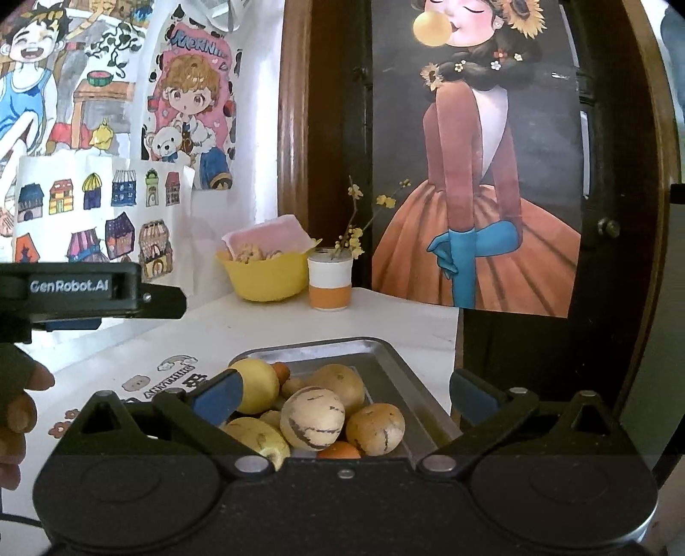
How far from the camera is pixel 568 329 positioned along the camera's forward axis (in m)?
0.759

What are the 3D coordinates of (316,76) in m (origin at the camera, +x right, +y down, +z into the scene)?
(-0.072, -0.543, 0.658)

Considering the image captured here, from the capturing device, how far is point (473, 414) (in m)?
0.100

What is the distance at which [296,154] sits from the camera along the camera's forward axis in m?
0.672

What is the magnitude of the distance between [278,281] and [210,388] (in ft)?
1.637

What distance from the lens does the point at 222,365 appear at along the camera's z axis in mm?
388

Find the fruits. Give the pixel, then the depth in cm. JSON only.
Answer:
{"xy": [313, 418], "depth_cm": 20.9}

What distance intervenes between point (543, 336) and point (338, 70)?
97.1 centimetres

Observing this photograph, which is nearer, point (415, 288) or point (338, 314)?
point (338, 314)

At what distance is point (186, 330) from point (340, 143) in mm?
651

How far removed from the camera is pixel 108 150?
0.349 metres

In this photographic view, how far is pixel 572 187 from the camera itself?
2.161ft

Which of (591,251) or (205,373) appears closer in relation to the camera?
(205,373)

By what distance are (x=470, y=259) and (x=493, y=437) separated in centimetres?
82.0

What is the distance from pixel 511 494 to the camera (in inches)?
1.70

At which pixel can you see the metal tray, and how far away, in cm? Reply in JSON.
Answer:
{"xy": [387, 348], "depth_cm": 40.1}

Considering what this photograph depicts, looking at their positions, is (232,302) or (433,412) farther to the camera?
(232,302)

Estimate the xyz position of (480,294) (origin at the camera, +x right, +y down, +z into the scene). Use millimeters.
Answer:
(371, 0, 829)

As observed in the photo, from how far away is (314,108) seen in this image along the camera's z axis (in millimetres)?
674
